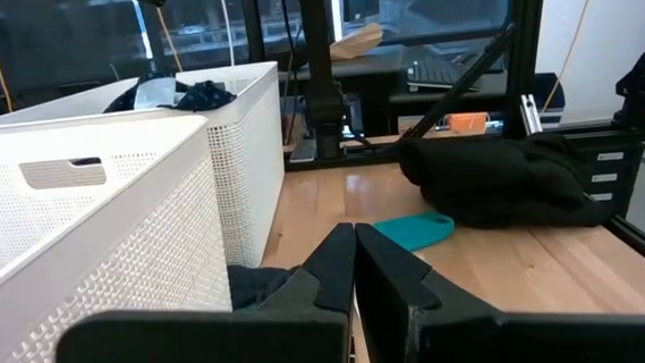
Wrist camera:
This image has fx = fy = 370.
Camera-to-spot at (384,72) range, in millimeters? Number only.
1019
whats closer to the camera the spot at (174,245) or the spot at (226,302)
spot at (174,245)
Camera-to-spot at (545,138) range, in millimeters? Number only.
625
Along the viewing direction, how far away is the spot at (99,73), in millimeters? Number only.
2978
Estimate how far from the lens the spot at (209,58) is. Measure in millimeters. Number only.
3047
